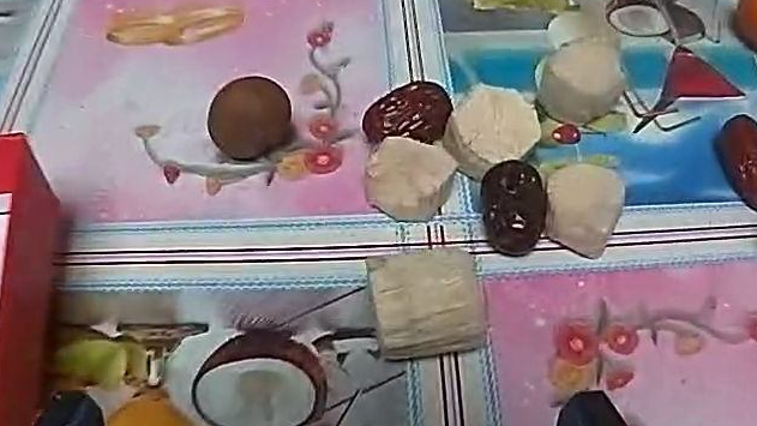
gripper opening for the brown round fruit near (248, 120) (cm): 2.6
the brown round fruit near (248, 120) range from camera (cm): 21.5
